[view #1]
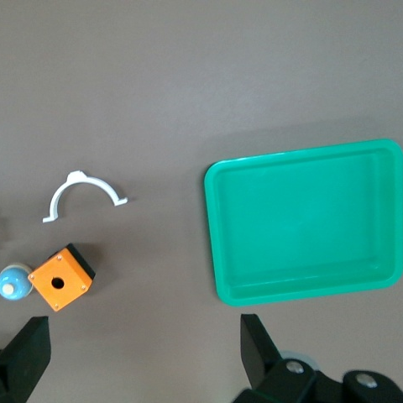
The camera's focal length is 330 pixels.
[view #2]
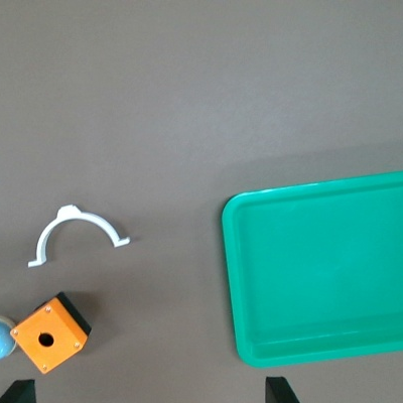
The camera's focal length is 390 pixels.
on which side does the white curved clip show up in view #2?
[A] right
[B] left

[B]

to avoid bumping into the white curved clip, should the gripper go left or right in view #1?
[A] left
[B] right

[B]

